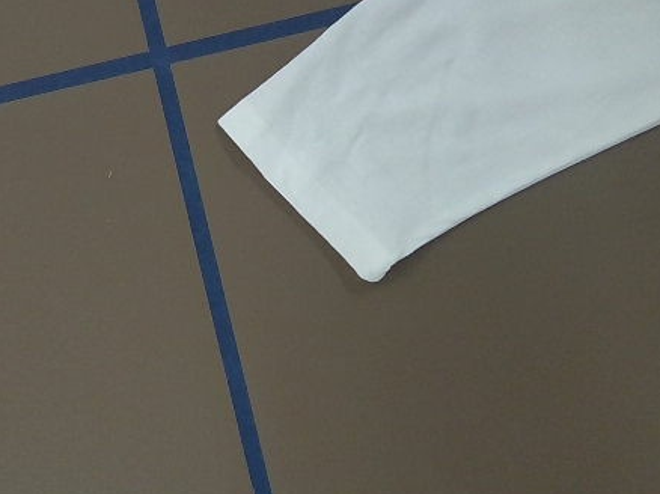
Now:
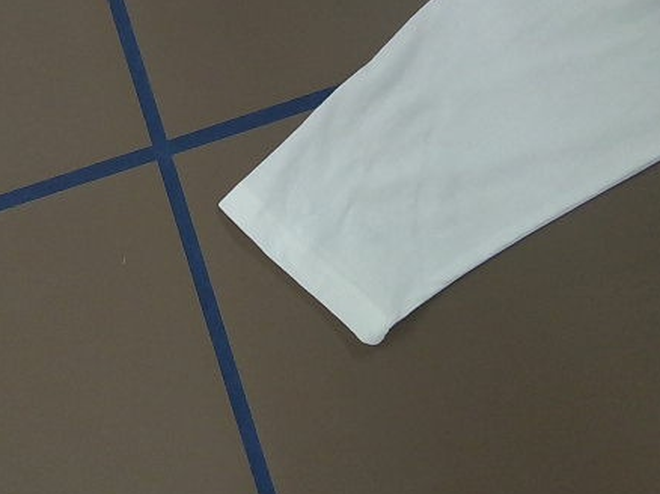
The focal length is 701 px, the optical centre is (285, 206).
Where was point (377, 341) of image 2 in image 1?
[376, 278]
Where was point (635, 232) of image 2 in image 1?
[653, 185]
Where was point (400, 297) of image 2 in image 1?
[404, 234]
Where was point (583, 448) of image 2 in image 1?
[580, 403]
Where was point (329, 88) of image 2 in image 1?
[346, 5]
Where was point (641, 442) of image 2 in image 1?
[638, 400]
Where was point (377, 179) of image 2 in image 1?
[390, 108]
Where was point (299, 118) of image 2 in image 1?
[311, 35]
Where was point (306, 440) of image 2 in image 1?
[293, 377]
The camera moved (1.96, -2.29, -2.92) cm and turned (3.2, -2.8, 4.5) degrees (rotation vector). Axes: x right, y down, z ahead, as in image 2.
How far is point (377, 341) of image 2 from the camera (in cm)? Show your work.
Same point in image 1: (376, 278)
Lens distortion: small
Without the rotation = (376, 278) rotated by (-3.2, 2.8, -4.5) degrees = (419, 310)
Shift in x = 419 - 377 = 42 px
Pixels from centre = 419 - 285 = 134 px
Depth = (focal length * move right - pixels from centre * move ahead) / shift = (701 * 1.96 - 134 * (-2.92)) / 42 = (1373.96 - (-391.28)) / 42 = 1765.24 / 42 = 42.0 cm
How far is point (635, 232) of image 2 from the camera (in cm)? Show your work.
Same point in image 1: (653, 185)
Lens distortion: small
Without the rotation = (653, 185) rotated by (-3.2, 2.8, -4.5) degrees = (696, 193)
Shift in x = 696 - 635 = 61 px
Pixels from centre = 696 - 285 = 411 px
Depth = (focal length * move right - pixels from centre * move ahead) / shift = (701 * 1.96 - 411 * (-2.92)) / 61 = (1373.96 - (-1200.12)) / 61 = 2574.08 / 61 = 42.2 cm
